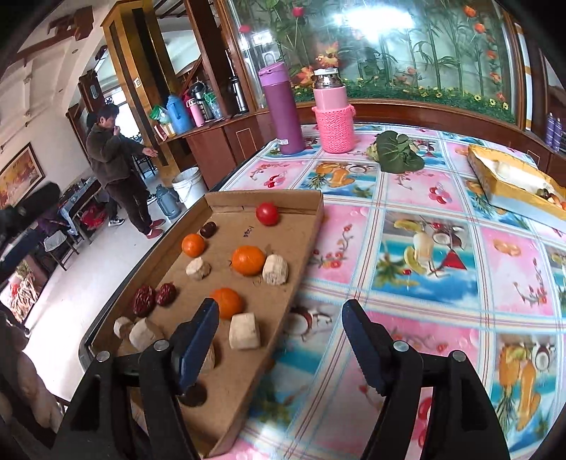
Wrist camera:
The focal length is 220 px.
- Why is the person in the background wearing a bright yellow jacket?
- The jacket is dark, not yellow.
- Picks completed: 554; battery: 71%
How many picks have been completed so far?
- 554 picks
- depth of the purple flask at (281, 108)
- about 40.7 cm
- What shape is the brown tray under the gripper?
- It is a rectangle with rounded corners.
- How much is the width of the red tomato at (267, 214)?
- about 3.1 cm
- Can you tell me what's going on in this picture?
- Black gripper fingers reach over a table with a colourful fruit-patterned cover, where a brown tray holds assorted small items near some bottles, while a person stands in the background.
